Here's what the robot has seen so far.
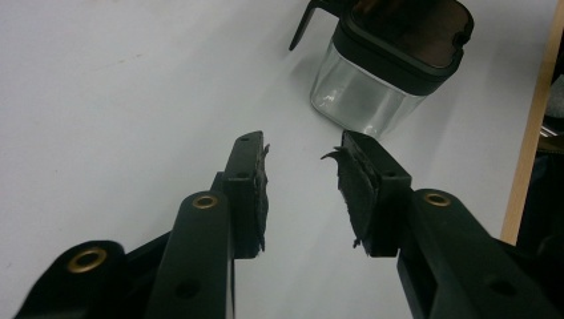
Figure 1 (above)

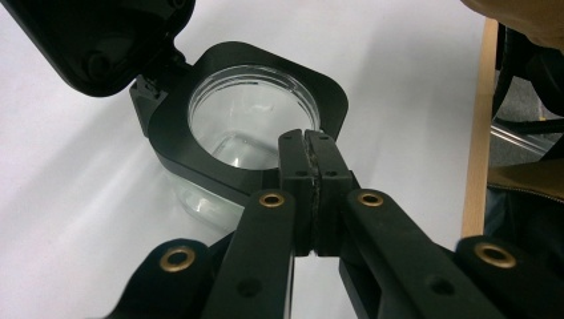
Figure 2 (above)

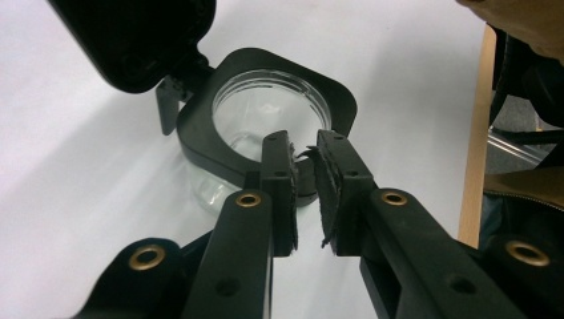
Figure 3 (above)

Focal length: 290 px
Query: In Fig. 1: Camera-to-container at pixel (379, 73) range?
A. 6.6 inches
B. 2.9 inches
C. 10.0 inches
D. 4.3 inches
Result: A. 6.6 inches
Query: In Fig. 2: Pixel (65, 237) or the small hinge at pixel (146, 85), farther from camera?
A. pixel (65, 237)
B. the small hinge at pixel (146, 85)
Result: A. pixel (65, 237)
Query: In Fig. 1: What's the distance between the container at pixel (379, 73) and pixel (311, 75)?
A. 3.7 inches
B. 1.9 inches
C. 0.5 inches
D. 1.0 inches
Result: A. 3.7 inches
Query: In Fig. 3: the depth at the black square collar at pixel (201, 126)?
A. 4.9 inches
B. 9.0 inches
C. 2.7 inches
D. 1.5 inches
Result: A. 4.9 inches
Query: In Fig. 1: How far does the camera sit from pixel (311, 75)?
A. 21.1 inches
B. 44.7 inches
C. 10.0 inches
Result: C. 10.0 inches
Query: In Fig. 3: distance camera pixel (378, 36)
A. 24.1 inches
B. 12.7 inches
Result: B. 12.7 inches
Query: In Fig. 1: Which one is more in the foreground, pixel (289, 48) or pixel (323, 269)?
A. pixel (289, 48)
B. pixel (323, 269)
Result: B. pixel (323, 269)
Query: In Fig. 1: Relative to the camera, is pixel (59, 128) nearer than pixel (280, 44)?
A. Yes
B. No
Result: A. Yes
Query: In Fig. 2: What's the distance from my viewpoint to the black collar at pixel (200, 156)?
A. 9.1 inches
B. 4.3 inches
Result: B. 4.3 inches
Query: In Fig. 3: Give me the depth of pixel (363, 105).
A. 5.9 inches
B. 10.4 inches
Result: B. 10.4 inches
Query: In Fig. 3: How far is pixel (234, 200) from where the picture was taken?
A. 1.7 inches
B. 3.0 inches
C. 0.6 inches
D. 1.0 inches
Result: B. 3.0 inches
